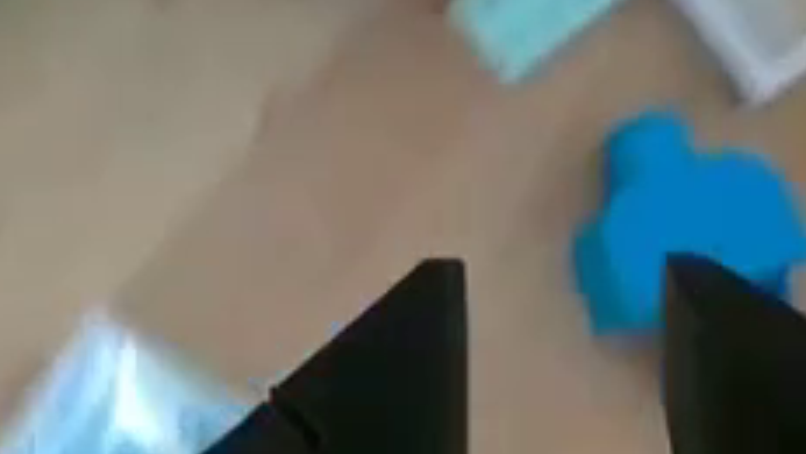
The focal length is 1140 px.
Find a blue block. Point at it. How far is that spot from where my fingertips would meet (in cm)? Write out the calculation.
Where the fingertips would meet: at (557, 294), depth ≈ 11.0 cm
Blue block: at (682, 225), depth ≈ 32.5 cm
Ahead = object depth - fingertip depth = 32.5 - 11.0 = 21.5 cm
Right of the fingertips ≈ 5.6 cm
Down from the fingertips ≈ 1.8 cm
Straight-line distance = √(ahead² + right² + down²) = √(21.5² + 5.6² + 1.8²) = 22.3 cm
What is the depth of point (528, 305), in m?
0.339
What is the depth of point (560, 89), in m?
0.365
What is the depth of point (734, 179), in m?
0.334
